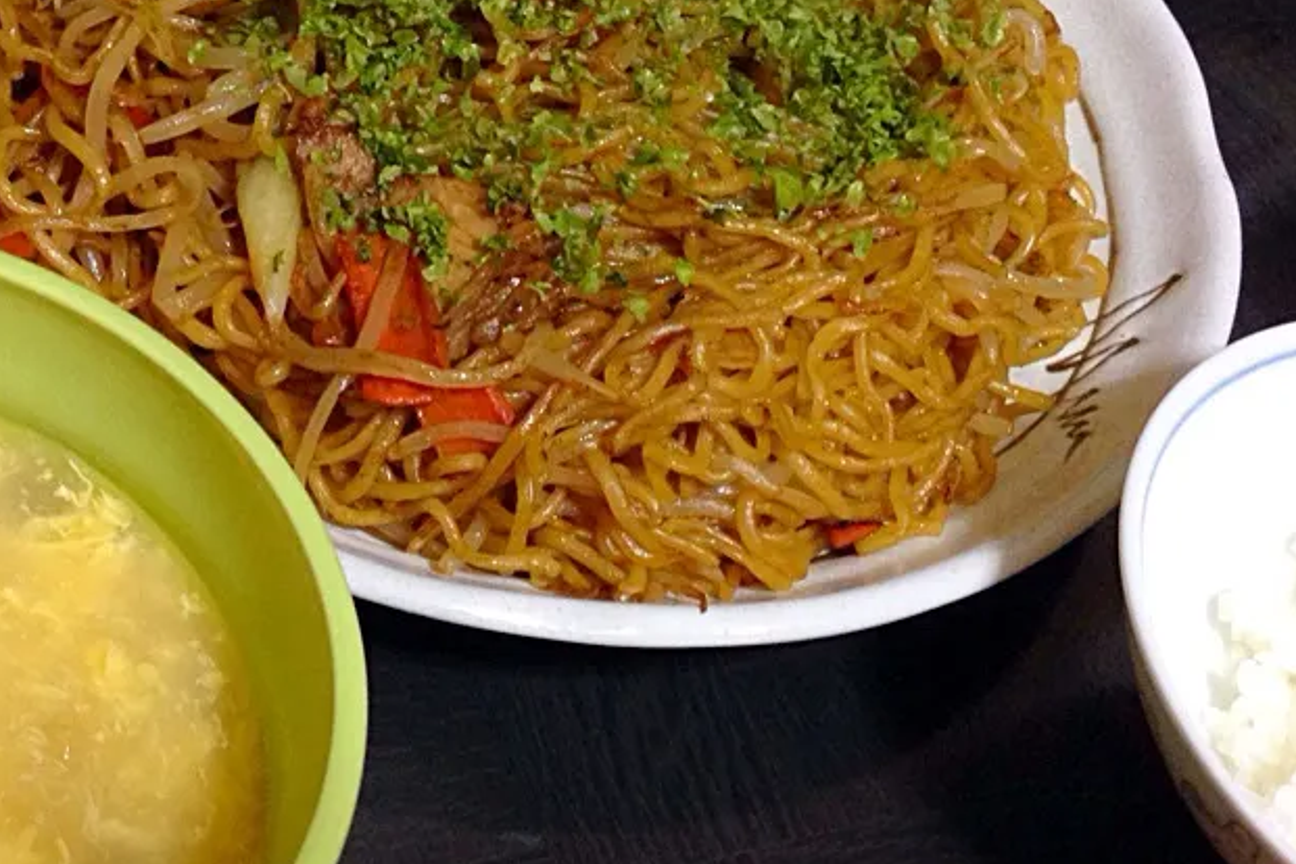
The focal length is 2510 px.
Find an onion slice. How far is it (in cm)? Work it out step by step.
Position in the image: (270, 230)
Endpoints: (266, 157), (276, 326)
Size in pixels = sqrt((276 - 266)^2 + (326 - 157)^2) = 169 px
True size ≈ 3.3 cm
Depth = focal length * true size / size in pixels = 2510 * 3.3 / 169 = 49.0 cm
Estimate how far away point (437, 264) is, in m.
0.481
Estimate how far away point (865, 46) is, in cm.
51.8
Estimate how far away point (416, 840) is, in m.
0.451
